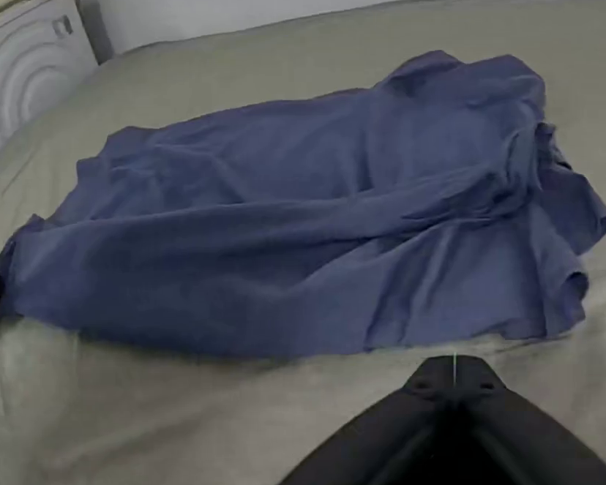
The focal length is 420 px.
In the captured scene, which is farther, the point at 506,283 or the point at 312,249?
the point at 312,249

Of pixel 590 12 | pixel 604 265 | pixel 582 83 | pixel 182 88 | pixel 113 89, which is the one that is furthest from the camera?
pixel 113 89

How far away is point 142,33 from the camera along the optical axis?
138.6 cm

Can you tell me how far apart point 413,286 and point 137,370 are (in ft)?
0.69

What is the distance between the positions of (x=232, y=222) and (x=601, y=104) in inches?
14.69

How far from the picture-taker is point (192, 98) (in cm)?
69.9

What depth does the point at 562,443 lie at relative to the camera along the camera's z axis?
0.06 meters

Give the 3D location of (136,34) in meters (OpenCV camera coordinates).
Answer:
(-0.682, -0.718, 1.403)

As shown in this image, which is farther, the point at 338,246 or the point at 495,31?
the point at 495,31

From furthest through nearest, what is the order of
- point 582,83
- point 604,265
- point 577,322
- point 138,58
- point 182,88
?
point 138,58 → point 182,88 → point 582,83 → point 604,265 → point 577,322

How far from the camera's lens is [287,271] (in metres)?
0.29

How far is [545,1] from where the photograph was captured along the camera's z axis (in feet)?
2.10

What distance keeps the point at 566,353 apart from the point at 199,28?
1.40 metres

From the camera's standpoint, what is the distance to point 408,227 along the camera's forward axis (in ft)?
0.91

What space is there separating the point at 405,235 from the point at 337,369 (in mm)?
101

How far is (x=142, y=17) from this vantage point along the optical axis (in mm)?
1340

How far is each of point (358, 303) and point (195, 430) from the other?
133mm

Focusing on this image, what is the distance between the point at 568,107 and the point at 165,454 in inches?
18.04

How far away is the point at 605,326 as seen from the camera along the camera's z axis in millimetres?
190

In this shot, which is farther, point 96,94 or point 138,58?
point 138,58

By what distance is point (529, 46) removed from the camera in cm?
48.1

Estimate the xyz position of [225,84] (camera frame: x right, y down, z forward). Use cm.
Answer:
(-14.8, -26.4, 70.0)

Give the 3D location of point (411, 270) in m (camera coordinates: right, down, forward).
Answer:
(0.067, 0.018, 0.255)
